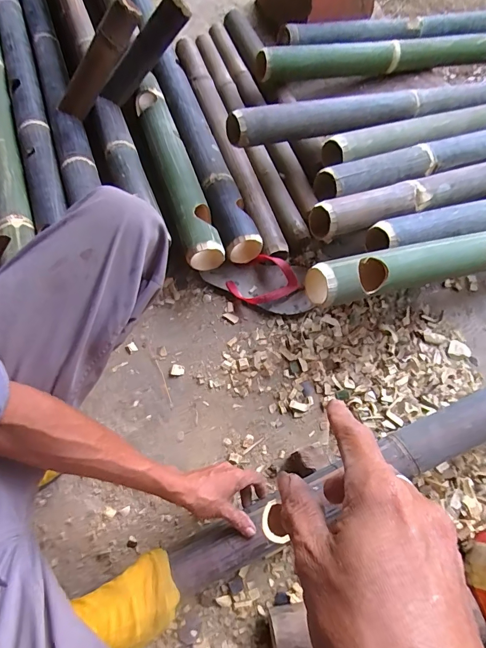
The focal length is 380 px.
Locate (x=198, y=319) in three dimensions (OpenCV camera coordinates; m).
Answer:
(-0.084, -0.007, 0.684)

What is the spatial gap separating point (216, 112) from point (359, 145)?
367 mm

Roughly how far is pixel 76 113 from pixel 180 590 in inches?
35.26

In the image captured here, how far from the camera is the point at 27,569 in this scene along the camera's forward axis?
0.34 metres

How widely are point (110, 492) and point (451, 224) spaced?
2.260 feet

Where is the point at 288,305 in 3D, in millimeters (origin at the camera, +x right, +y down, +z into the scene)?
(79, -32, 686)

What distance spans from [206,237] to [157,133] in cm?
26.5

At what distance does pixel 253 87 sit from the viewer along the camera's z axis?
835 mm

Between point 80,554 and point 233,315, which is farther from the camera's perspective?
point 233,315

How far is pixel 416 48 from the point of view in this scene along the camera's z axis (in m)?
0.86

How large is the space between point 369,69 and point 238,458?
867 mm

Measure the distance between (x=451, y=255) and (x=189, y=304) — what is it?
0.43 metres

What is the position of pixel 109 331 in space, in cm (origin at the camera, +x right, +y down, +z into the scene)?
(-14.2, 0.8, 38.9)

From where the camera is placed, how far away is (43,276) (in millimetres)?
358

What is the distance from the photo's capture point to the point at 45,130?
77.4cm

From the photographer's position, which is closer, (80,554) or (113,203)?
(113,203)

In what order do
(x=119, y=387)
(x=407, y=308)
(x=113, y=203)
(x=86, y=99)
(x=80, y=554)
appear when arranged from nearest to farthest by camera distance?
1. (x=113, y=203)
2. (x=80, y=554)
3. (x=119, y=387)
4. (x=407, y=308)
5. (x=86, y=99)

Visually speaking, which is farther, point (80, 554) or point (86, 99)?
point (86, 99)

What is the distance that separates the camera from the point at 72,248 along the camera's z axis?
0.37 metres

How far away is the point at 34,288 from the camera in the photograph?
0.35 meters

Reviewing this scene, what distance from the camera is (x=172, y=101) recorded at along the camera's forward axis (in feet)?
2.52

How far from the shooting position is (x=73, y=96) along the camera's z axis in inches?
29.84

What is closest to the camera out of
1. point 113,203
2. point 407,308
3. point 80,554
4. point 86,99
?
point 113,203
